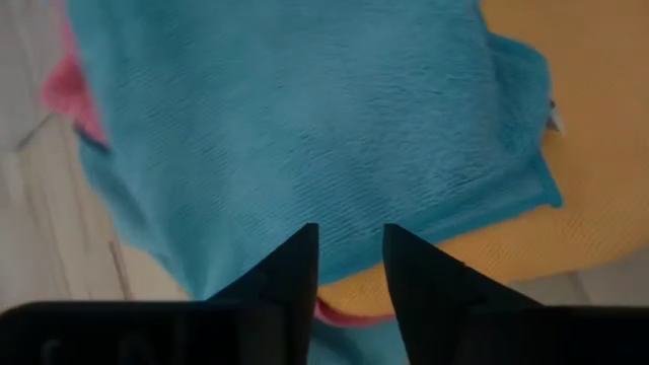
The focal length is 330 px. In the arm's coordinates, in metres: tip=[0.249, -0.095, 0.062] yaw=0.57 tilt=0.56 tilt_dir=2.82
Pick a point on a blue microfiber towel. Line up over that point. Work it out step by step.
Blue microfiber towel: pixel (343, 115)
Spot straight below the gripper: (376, 237)
Error right in the image ≈ -0.011 m
Error up in the image ≈ 0.051 m
Image right, in the arm's axes = (cos(yaw), sin(yaw)) = (cos(0.57), sin(0.57)) = (0.842, 0.540)
Image up, in the arm's axes = (-sin(yaw), cos(yaw)) = (-0.540, 0.842)
Move = error right · image right + error up · image up = -0.011 · (0.842, 0.540) + 0.051 · (-0.540, 0.842) = (-0.037, 0.037) m
Target = tip + move = (0.249, -0.095) + (-0.037, 0.037) = (0.212, -0.058) m
Length of the move = √((-0.037)² + 0.037²) = 0.052 m
Lined up already (within 0.02 m)? 0.052 ≥ 0.02, so no
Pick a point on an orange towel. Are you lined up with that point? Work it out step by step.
Orange towel: pixel (589, 33)
Spot straight below the gripper: (376, 237)
Error right in the image ≈ 0.084 m
Error up in the image ≈ 0.083 m
Image right, in the arm's axes = (cos(yaw), sin(yaw)) = (cos(0.57), sin(0.57)) = (0.842, 0.540)
Image up, in the arm's axes = (-sin(yaw), cos(yaw)) = (-0.540, 0.842)
Move = error right · image right + error up · image up = 0.084 · (0.842, 0.540) + 0.083 · (-0.540, 0.842) = (0.026, 0.115) m
Target = tip + move = (0.249, -0.095) + (0.026, 0.115) = (0.275, 0.020) m
Length of the move = √(0.026² + 0.115²) = 0.118 m
Lined up (within 0.02 m)? 0.118 ≥ 0.02, so no
